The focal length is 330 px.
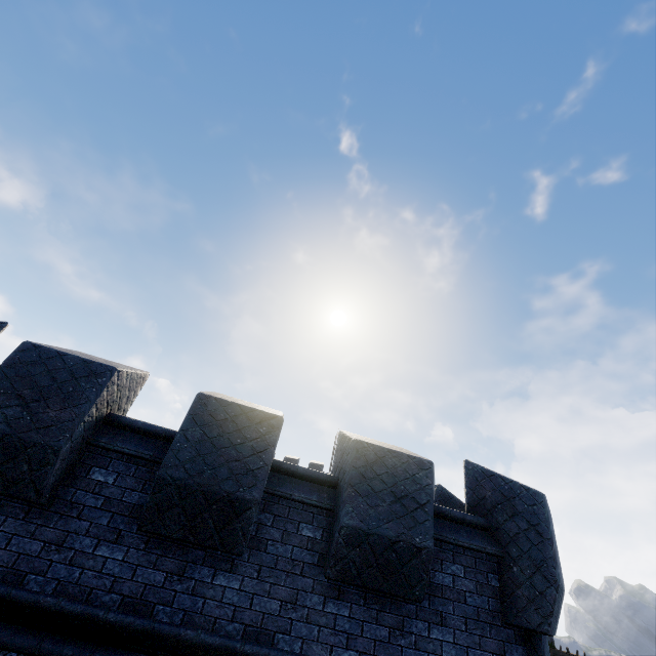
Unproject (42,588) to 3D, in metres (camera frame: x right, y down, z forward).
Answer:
(-3.28, 2.99, 3.76)

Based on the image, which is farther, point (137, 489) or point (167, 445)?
point (167, 445)

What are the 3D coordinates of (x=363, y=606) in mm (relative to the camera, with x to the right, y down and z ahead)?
(474, 3732, 4398)

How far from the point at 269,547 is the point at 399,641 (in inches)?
81.0

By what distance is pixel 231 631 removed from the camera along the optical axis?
395 centimetres

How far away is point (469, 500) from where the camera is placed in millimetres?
5785

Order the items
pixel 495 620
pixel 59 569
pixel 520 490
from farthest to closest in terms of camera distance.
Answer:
pixel 520 490 → pixel 495 620 → pixel 59 569

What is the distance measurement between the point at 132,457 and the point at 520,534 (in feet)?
19.7

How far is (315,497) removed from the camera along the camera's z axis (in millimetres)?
4914

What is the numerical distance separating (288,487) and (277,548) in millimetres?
774

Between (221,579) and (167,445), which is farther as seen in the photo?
(167,445)

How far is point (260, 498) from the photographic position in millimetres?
4363

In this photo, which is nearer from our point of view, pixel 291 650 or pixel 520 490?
pixel 291 650

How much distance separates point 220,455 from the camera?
4.50 m

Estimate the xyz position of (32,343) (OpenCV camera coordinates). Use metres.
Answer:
(-4.24, 0.23, 4.70)

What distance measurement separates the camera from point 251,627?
4.01m

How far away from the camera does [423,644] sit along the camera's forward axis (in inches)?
171

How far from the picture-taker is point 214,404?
4859 millimetres

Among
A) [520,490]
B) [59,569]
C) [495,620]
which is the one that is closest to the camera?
[59,569]

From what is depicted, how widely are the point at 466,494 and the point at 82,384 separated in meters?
6.43

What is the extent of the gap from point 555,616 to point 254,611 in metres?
4.27

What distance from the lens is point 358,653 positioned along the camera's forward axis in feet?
13.5

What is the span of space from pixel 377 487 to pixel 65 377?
4.69 metres
